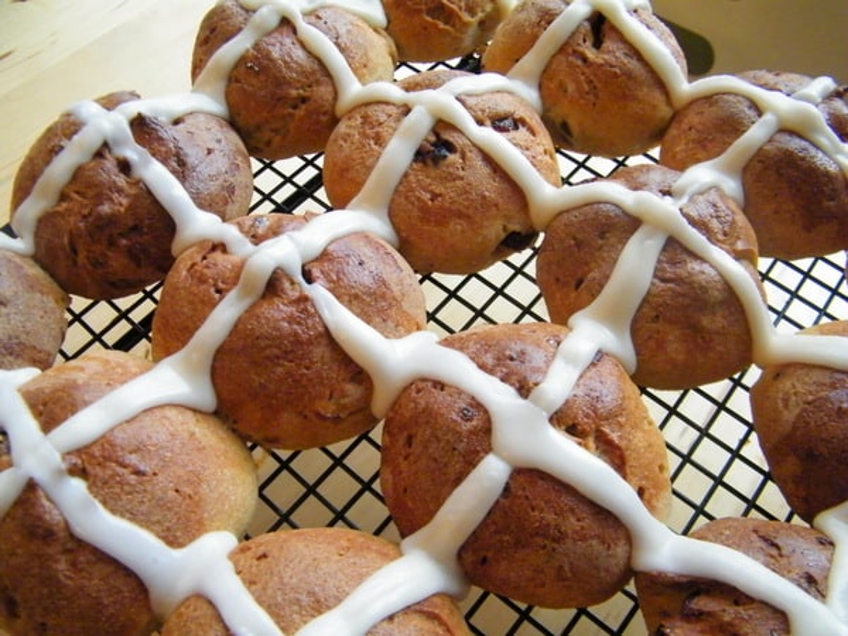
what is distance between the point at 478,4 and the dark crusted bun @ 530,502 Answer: ~0.195 m
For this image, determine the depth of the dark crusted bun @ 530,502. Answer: ~0.295 m
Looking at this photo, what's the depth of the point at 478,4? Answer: ~0.419 m
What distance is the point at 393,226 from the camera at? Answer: ~0.356 m
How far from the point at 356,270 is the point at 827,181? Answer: ~0.138 m
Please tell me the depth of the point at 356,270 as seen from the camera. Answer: ~0.332 m
